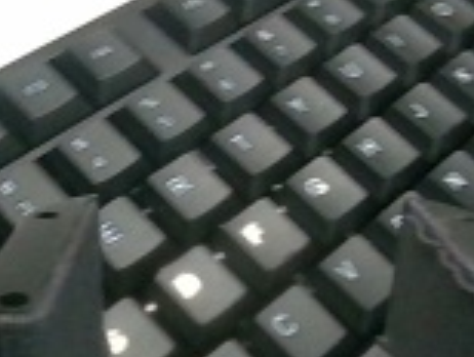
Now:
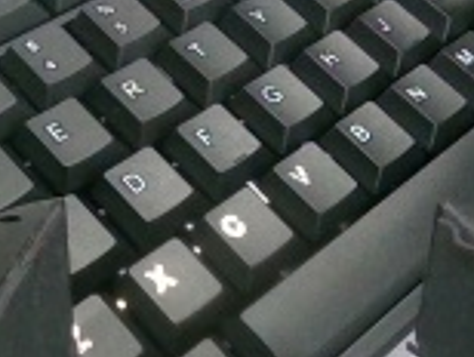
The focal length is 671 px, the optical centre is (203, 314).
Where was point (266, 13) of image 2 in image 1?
[305, 102]
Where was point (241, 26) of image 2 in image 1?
[281, 116]
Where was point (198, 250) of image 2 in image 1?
[251, 349]
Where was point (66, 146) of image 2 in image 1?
[118, 247]
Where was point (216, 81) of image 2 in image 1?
[261, 174]
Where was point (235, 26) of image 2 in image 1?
[275, 116]
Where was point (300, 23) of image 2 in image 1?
[338, 111]
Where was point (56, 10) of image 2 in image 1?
[100, 104]
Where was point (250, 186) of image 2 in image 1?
[300, 283]
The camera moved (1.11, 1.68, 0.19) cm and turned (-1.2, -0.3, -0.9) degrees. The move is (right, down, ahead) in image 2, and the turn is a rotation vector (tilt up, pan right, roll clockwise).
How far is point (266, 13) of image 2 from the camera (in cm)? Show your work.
Same point in image 1: (305, 102)
Lens distortion: small
Without the rotation = (305, 102) rotated by (1.2, 0.3, 0.9) degrees = (313, 88)
Parallax in y = 88 - 13 = 75 px
Pixels from centre = 88 - 314 = -226 px
Depth = (focal length * move down - pixels from centre * move ahead) / parallax = (671 * 1.68 - (-226) * 0.19) / 75 = (1127.28 - (-42.94)) / 75 = 1170.22 / 75 = 15.6 cm
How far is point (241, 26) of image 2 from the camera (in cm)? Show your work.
Same point in image 1: (281, 116)
Lens distortion: small
Without the rotation = (281, 116) rotated by (1.2, 0.3, 0.9) degrees = (288, 102)
Parallax in y = 102 - 26 = 76 px
Pixels from centre = 102 - 314 = -212 px
Depth = (focal length * move down - pixels from centre * move ahead) / parallax = (671 * 1.68 - (-212) * 0.19) / 76 = (1127.28 - (-40.28)) / 76 = 1167.56 / 76 = 15.4 cm
